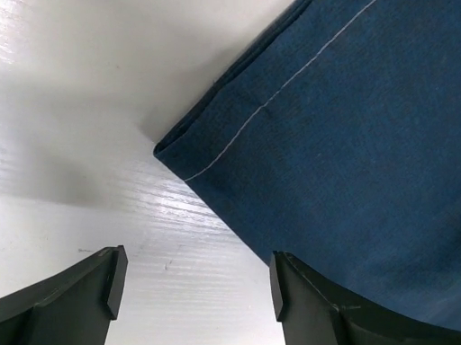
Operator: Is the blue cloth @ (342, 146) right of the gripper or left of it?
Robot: Easy: right.
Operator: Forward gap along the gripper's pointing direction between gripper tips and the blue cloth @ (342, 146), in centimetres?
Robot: About 6.7cm along the axis.
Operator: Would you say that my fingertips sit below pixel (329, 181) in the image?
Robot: Yes.
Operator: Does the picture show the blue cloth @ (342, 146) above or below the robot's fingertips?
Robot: The blue cloth @ (342, 146) appears above the robot's fingertips in the picture.
